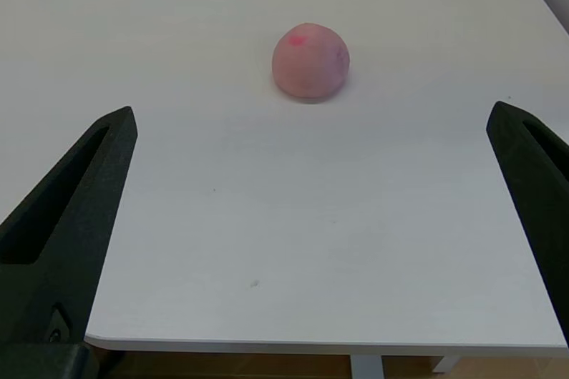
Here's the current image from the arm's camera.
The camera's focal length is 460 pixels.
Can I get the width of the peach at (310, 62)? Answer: Approximately 6.2 cm.
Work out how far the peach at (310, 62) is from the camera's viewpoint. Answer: Close to 34.9 cm.
